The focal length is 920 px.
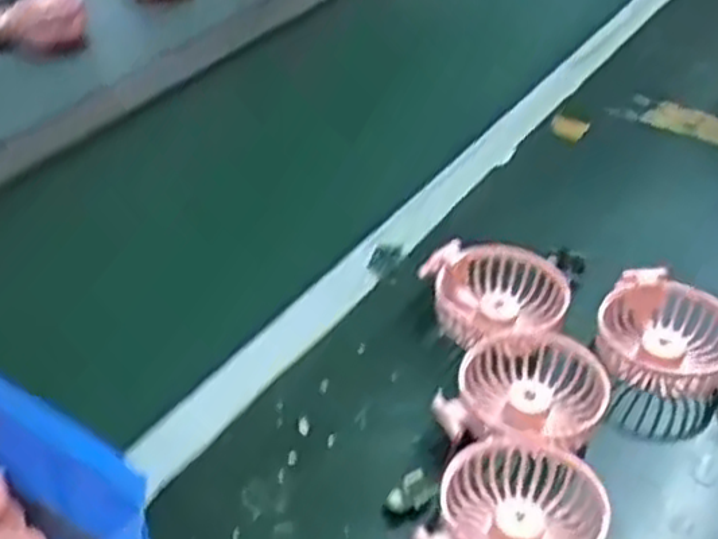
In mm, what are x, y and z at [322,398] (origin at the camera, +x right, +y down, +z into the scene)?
(-24, 85, 598)

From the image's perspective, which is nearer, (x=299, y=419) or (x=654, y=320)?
(x=299, y=419)

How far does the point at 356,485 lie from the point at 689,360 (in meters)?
0.24

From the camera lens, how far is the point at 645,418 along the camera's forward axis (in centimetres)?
61.2

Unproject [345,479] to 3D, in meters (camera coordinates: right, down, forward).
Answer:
(-0.008, 0.126, 0.545)

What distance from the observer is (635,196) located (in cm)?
83.6

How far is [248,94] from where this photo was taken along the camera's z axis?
1.81 meters

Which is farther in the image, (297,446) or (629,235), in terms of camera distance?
(629,235)

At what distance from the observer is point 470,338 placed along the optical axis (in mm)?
615

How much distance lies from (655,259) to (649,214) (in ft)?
0.18

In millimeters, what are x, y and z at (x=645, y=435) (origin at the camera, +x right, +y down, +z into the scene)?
(190, 111, 614)

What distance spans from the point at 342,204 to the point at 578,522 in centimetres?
138.1

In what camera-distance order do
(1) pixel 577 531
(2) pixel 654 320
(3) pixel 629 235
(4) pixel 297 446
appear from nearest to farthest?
(1) pixel 577 531, (4) pixel 297 446, (2) pixel 654 320, (3) pixel 629 235

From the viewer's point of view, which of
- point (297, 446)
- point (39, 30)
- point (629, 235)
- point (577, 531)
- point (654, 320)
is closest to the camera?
point (577, 531)

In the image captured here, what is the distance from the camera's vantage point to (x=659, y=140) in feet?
2.81

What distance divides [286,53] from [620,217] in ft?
3.58

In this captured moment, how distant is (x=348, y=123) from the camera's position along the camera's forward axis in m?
1.79

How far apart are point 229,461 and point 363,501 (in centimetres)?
8.3

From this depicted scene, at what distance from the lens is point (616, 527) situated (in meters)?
0.52

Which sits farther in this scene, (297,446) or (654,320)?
(654,320)

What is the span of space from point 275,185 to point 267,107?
154 mm

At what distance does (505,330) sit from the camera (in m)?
0.61

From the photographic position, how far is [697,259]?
0.83m
